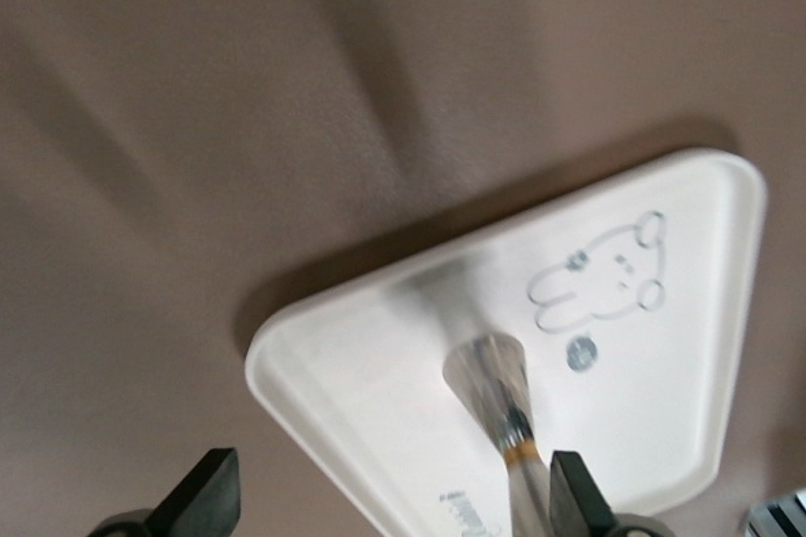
Break down the path from the hand to the bottle at pixel <499, 386> into its three gripper-frame parts.
(A) left by 42 millimetres / up by 10 millimetres / forward by 70 millimetres (B) right by 42 millimetres / up by 10 millimetres / forward by 70 millimetres
Answer:
B
